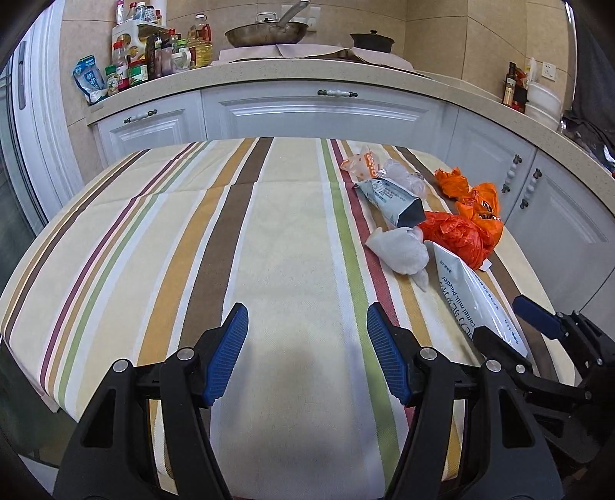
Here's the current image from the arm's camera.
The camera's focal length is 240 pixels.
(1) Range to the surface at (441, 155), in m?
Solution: 0.73 m.
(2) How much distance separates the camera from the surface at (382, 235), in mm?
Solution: 191 mm.
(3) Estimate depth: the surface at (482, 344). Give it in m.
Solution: 0.12 m.
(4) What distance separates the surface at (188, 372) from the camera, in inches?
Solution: 3 in.
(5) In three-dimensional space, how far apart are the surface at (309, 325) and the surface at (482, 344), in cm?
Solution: 12 cm.
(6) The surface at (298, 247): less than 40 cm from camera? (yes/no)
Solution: Yes.
